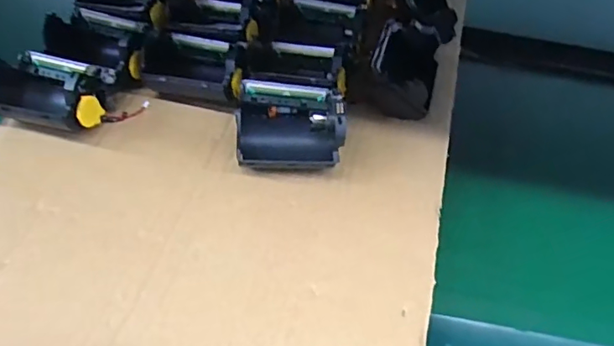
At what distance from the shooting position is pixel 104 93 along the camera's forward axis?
13.35 inches

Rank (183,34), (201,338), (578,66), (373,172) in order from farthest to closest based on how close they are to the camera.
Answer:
1. (578,66)
2. (183,34)
3. (373,172)
4. (201,338)

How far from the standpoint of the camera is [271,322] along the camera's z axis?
27.3 cm

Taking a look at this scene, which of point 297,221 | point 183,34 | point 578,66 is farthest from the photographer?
point 578,66

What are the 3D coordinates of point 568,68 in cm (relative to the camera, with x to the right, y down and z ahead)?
(27.1, -10.8, 53.5)

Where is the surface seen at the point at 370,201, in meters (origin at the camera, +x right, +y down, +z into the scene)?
(0.041, 0.019, 0.331)

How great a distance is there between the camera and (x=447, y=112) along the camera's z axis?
39.8cm

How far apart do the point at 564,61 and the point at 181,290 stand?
0.46 m

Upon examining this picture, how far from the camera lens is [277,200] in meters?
0.33

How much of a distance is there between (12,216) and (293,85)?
189mm

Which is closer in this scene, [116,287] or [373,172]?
[116,287]

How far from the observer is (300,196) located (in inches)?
12.98

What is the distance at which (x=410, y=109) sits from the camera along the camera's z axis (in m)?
0.37

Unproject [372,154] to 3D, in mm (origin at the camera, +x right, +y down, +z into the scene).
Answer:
(46, -13, 361)

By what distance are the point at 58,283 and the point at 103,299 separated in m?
0.03

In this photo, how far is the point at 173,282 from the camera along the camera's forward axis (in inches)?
11.17

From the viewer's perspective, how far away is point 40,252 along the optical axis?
0.28 metres

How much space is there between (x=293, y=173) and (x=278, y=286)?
0.08 m

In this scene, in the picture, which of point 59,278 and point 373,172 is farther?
point 373,172

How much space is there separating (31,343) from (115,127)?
15.2 cm

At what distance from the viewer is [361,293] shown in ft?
0.95

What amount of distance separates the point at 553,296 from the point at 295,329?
20.0 centimetres

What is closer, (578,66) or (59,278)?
(59,278)
